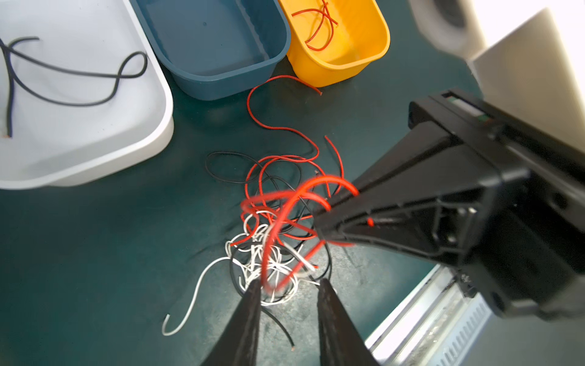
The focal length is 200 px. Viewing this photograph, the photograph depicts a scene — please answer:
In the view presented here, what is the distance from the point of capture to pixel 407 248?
11.5 centimetres

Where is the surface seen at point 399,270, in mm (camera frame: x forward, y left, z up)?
(325, -175, -140)

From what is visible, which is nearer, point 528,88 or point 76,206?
point 528,88

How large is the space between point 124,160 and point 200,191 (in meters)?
0.083

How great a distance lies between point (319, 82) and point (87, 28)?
308 mm

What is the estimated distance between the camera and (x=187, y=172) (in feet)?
0.855

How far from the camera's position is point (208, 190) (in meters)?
0.264

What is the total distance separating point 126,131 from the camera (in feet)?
0.810

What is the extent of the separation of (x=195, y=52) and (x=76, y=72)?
0.137 metres

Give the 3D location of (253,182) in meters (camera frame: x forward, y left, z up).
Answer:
(0.282, 0.049, -0.009)

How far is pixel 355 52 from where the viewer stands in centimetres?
37.7

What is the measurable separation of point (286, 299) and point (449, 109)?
0.833ft

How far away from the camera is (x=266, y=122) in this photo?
306mm

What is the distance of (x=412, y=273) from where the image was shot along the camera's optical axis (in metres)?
0.331

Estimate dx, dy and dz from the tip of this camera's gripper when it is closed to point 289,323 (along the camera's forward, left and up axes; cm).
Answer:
(16.8, -0.2, -12.6)

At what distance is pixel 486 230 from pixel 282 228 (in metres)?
0.217

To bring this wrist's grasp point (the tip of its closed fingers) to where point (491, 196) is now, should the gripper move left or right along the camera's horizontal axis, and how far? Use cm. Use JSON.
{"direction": "right", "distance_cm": 8.0}

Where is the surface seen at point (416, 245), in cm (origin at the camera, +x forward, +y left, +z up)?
(11.5, -7.2, -3.6)

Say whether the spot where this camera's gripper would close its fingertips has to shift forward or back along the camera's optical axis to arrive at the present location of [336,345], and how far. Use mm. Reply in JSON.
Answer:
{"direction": "back", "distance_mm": 27}

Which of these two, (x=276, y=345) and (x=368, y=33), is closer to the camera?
(x=276, y=345)

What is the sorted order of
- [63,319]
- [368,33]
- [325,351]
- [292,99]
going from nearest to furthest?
[325,351], [63,319], [292,99], [368,33]

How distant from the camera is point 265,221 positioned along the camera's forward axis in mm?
276

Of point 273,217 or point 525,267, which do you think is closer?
point 525,267

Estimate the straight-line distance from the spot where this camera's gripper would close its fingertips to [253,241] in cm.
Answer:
18.2

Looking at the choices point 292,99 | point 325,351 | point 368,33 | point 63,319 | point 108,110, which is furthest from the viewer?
point 368,33

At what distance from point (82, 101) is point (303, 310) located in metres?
0.360

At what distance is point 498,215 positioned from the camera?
0.089 meters
